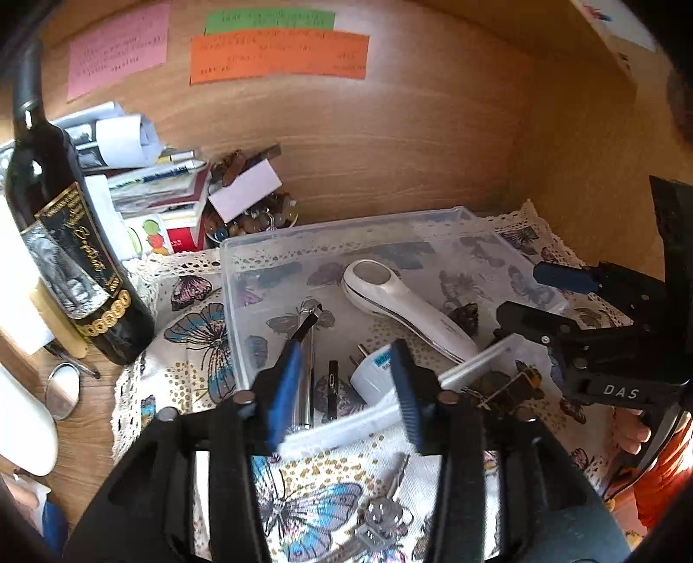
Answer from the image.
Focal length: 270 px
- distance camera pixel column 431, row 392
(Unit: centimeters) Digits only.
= 8.0
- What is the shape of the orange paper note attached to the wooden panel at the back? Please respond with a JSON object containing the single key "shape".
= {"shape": "rectangular"}
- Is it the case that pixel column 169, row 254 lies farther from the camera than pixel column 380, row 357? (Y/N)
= Y.
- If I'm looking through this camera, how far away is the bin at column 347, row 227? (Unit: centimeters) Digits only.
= 23.0
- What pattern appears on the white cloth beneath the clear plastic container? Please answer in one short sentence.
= The cloth is decorated with a pattern of butterflies.
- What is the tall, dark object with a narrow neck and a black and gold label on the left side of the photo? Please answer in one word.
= Bottle
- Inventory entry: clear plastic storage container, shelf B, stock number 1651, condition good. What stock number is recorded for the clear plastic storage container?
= Stock number 1651
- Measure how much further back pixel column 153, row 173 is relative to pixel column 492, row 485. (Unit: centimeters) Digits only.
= 3.9
